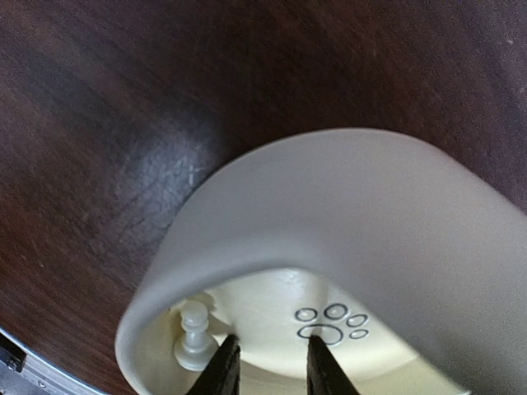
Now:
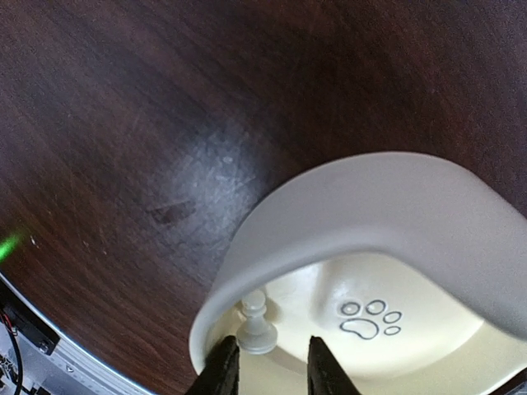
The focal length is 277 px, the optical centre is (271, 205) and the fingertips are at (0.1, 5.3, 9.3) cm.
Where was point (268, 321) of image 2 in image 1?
[210, 335]
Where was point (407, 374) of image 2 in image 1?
[383, 375]
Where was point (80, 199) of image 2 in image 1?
[9, 211]
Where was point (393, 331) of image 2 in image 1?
[359, 334]
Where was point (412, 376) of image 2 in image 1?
[389, 376]
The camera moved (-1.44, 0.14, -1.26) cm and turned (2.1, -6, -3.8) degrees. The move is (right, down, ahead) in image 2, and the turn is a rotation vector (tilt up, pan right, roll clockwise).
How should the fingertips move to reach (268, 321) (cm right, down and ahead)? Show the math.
Same point in image 1: (210, 335)
Lens distortion: too large to triangulate
Depth by eye ≈ 10.1 cm
Right of the camera ≈ -0.1 cm
Down from the camera ≈ 4.5 cm
Offset = (right, down, depth) - fingertips = (-0.1, 4.5, 10.1) - (0.1, 5.3, 9.3) = (-0.2, -0.8, 0.8) cm
Between the fingers? maybe
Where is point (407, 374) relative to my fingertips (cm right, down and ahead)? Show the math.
Same point in image 1: (383, 375)
Lens distortion: too large to triangulate
Depth by eye ≈ 10.8 cm
Right of the camera ≈ 6.7 cm
Down from the camera ≈ 8.4 cm
Offset = (right, down, depth) - fingertips = (6.7, 8.4, 10.8) - (0.1, 5.3, 9.3) = (6.6, 3.1, 1.5) cm
Between the fingers? no
